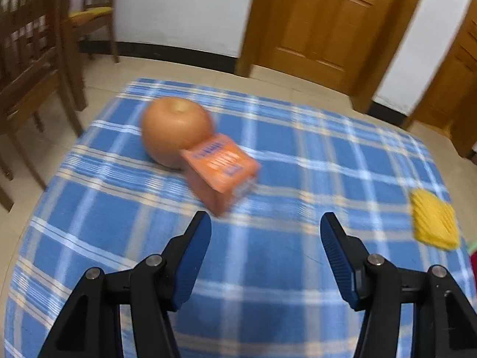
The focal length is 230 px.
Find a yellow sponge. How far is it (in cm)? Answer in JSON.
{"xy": [433, 215], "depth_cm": 22.9}
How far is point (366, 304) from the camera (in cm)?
6.2
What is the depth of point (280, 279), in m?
0.17
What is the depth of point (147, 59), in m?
1.43
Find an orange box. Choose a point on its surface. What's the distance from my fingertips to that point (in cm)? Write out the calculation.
Where the fingertips would meet: at (267, 217), depth ≈ 13.1 cm
Orange box: at (220, 172), depth ≈ 17.2 cm
Forward = object depth - fingertip depth = 17.2 - 13.1 = 4.1 cm
Right of the fingertips ≈ -3.6 cm
Down from the fingertips ≈ -2.4 cm
Total distance = sqrt(forward^2 + right^2 + down^2) = sqrt(4.1^2 + (-3.6)^2 + (-2.4)^2) = 6.0 cm
